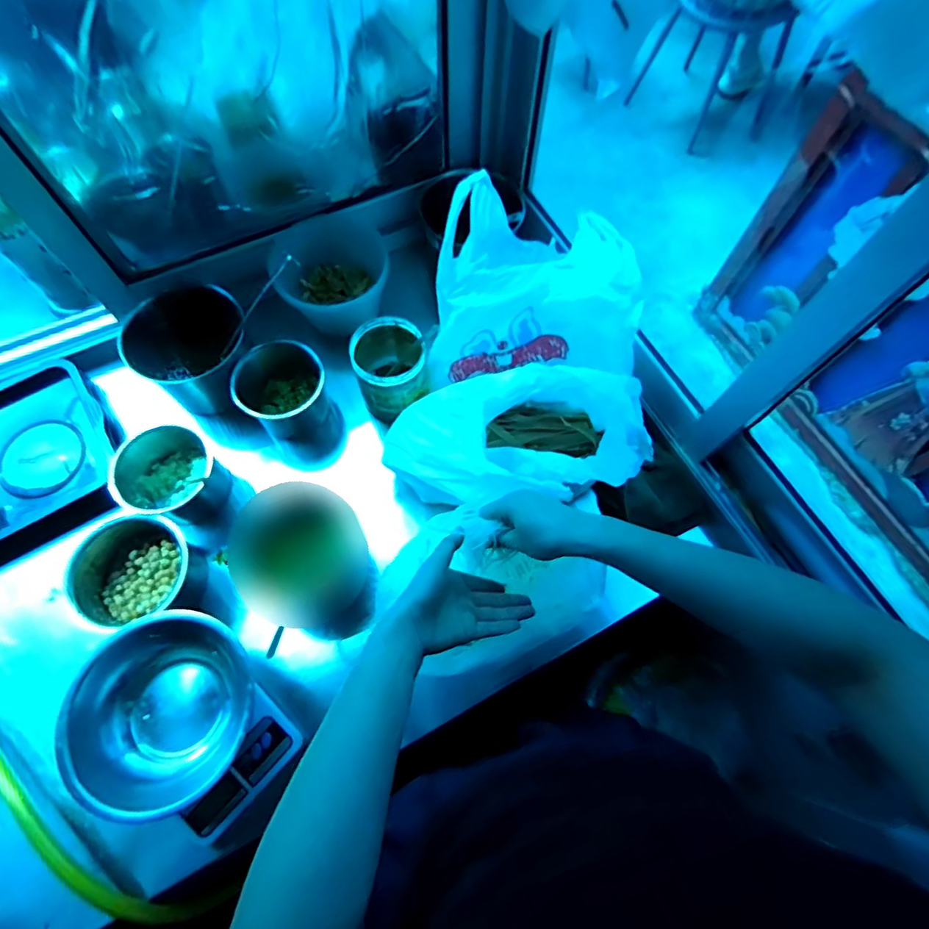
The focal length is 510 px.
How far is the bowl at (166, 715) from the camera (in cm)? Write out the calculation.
Edges: (157, 613), (157, 819)
True size ≈ 21.9 cm
Size in pixels = 819 - 613 = 206 px
Distance from the camera = focal length * true size / size in pixels = 510 * 21.9 / 206 = 54.2 cm
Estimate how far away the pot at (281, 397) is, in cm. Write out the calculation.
Edges: (249, 350), (339, 454)
True size ≈ 20.5 cm
Size in pixels = sqrt((339 - 249)^2 + (454 - 350)^2) = 138 px
Distance from the camera = focal length * true size / size in pixels = 510 * 20.5 / 138 = 75.8 cm
